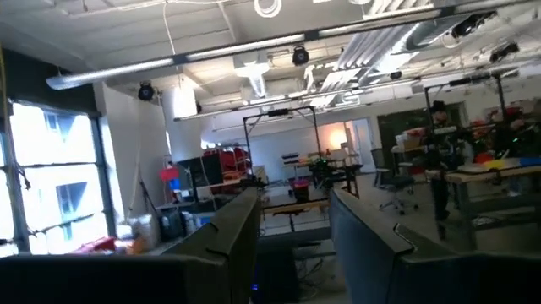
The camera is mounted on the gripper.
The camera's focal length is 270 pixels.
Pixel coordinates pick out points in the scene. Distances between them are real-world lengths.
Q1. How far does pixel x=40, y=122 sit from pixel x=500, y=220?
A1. 233.7 in

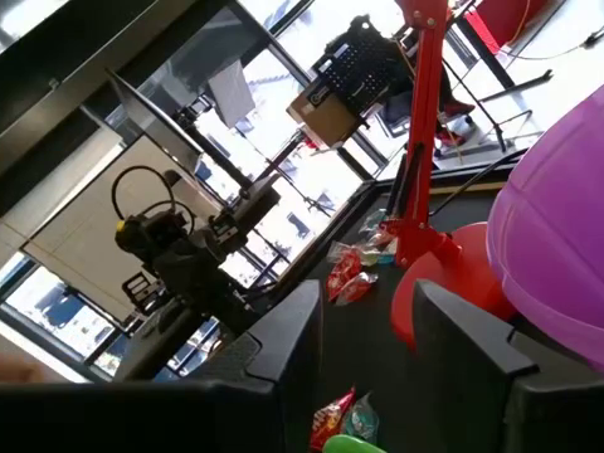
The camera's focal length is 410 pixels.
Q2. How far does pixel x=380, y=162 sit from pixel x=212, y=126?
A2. 65.2 in

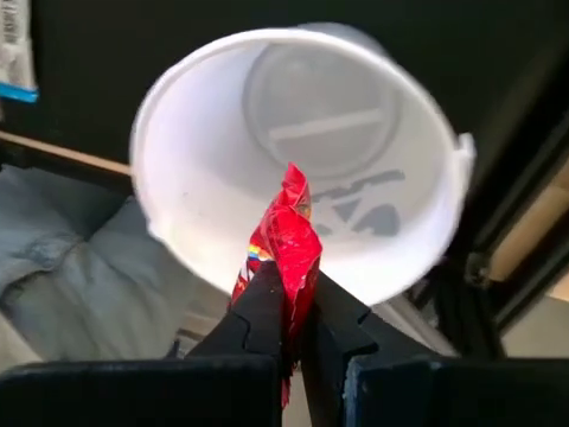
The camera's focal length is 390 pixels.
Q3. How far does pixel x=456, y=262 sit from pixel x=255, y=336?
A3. 11.6 in

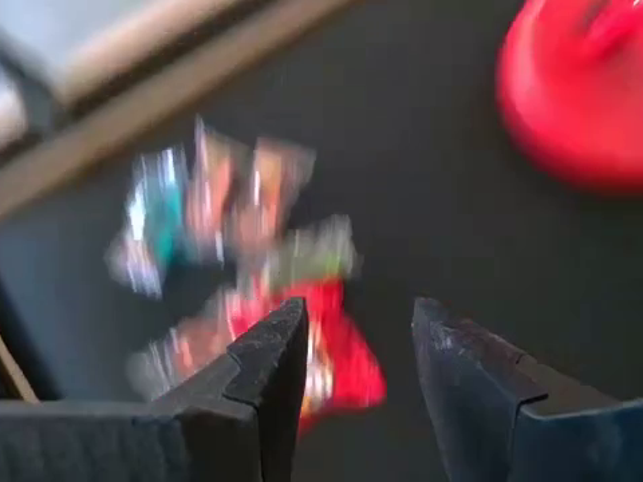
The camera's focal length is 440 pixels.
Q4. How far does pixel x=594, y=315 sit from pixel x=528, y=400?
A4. 9.6 in

